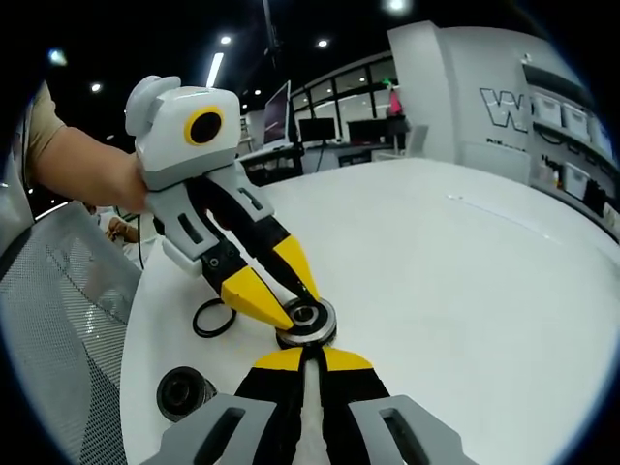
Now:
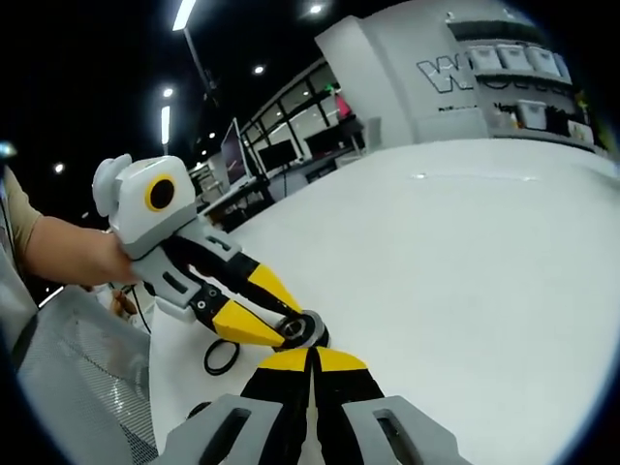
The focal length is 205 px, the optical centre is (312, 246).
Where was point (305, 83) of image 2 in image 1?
[364, 70]
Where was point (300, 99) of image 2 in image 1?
[355, 83]
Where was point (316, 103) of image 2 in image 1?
[369, 92]
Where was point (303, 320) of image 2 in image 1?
[317, 309]
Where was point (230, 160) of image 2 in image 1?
[270, 120]
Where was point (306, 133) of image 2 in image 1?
[351, 117]
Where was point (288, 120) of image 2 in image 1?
[337, 99]
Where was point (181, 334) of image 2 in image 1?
[177, 281]
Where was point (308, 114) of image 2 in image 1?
[358, 100]
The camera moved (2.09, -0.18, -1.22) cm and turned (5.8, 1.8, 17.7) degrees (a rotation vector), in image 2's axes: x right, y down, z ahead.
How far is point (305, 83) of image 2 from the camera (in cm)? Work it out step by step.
In image 1: (364, 70)
Lens distortion: too large to triangulate
Estimated depth ≈ 263.2 cm
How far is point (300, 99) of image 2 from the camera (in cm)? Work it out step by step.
In image 1: (355, 83)
Lens distortion: too large to triangulate
Estimated depth ≈ 286.1 cm
